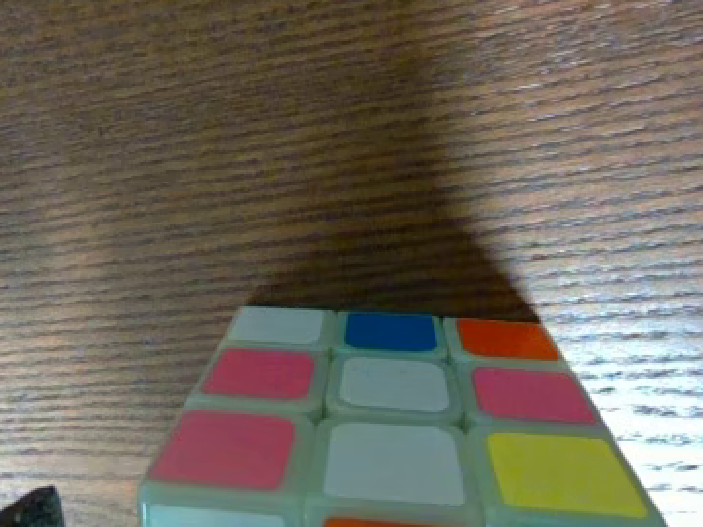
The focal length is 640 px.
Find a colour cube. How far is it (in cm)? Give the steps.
Pixel: (391, 494)
Endpoints: (147, 475), (633, 475)
Apparent span = 633 - 147 = 486 px
True span ≈ 5.4 cm
Distance = focal length · true span / apparent span = 640 · 5.4 / 486 = 7.1 cm
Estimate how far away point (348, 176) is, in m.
0.111
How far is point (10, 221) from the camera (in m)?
0.122
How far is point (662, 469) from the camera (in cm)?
12.3
